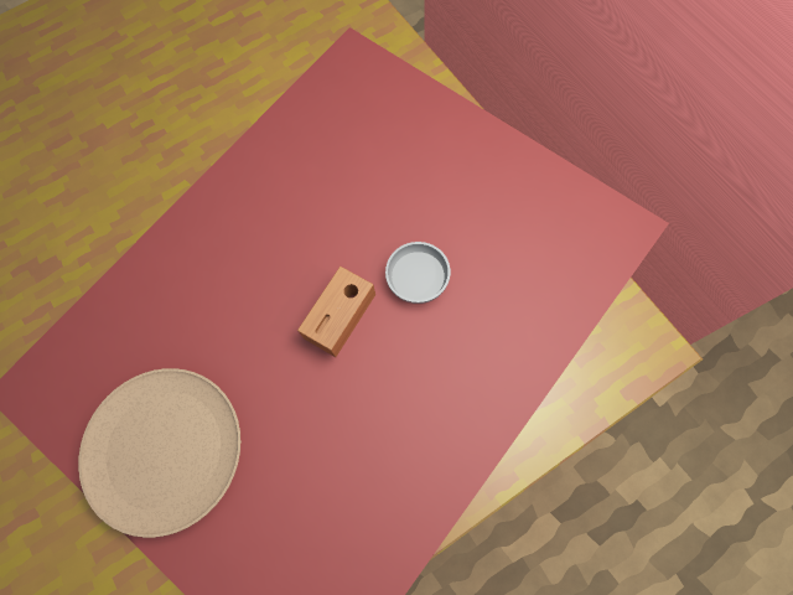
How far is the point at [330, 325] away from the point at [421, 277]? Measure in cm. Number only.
11
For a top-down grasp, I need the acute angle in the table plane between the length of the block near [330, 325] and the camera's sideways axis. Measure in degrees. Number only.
59
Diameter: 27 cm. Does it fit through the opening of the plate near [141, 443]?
No.
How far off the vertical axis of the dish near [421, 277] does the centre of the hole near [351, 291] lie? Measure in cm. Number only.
7
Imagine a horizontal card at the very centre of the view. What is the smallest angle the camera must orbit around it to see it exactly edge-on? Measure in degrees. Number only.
71
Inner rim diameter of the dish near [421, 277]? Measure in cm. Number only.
6
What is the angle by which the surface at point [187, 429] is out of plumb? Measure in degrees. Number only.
90
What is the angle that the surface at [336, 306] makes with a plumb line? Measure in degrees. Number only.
90
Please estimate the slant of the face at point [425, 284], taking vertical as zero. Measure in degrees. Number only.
90
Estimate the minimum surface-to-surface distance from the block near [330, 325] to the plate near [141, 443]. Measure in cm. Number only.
9
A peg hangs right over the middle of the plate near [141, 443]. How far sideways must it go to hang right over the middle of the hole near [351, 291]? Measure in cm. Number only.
22
